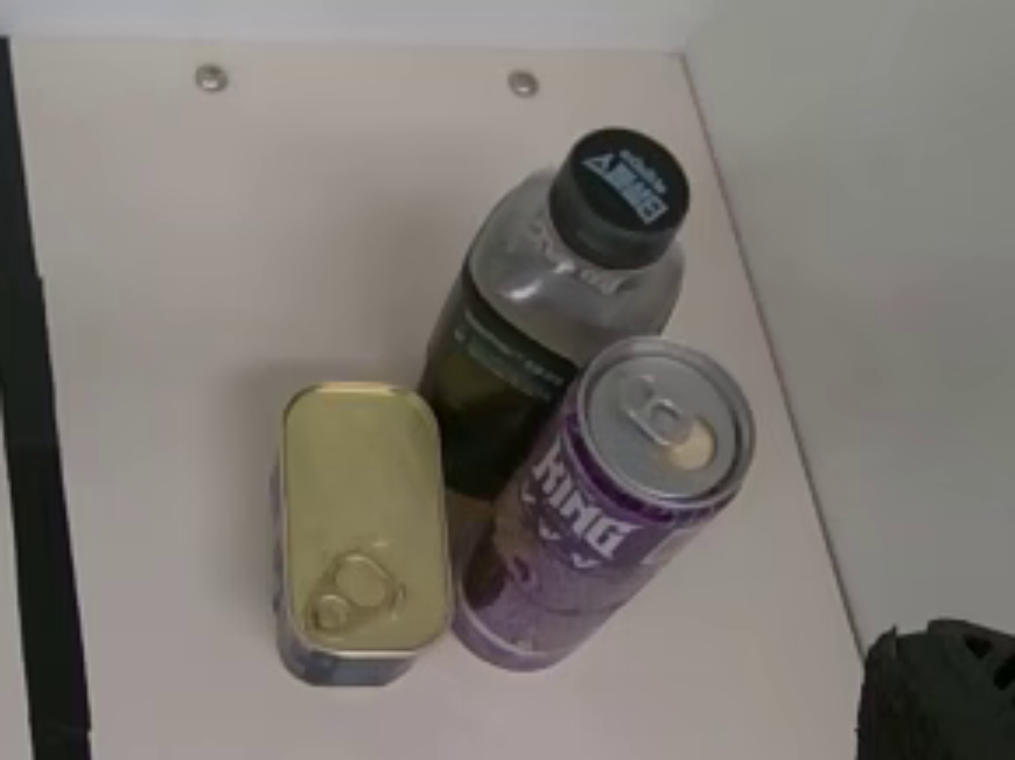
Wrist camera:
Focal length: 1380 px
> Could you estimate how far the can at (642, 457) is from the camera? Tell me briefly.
Its depth is about 38.8 centimeters.
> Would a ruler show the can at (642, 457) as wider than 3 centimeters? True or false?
True.
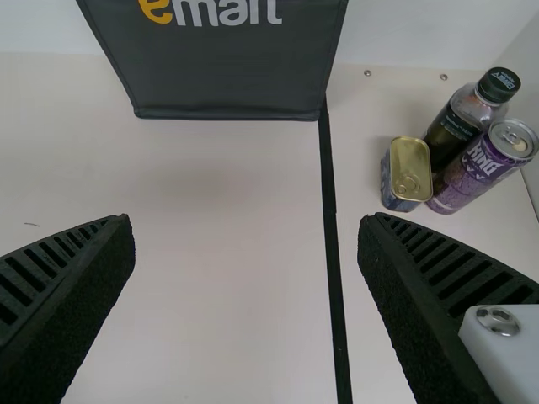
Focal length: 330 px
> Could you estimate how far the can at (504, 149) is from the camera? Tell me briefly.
Its depth is about 34.8 centimeters.
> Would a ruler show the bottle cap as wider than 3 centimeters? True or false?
True.
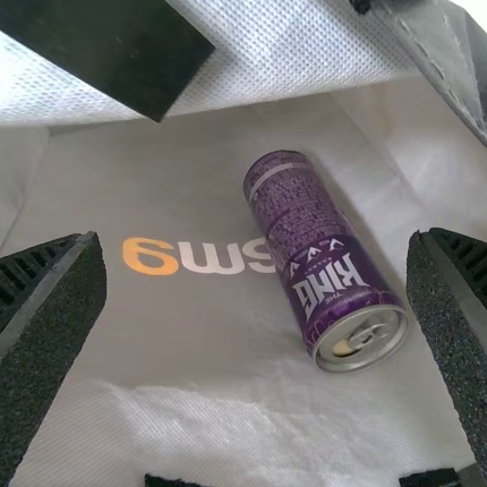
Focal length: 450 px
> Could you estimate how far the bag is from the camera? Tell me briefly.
Its depth is about 35.0 centimeters.
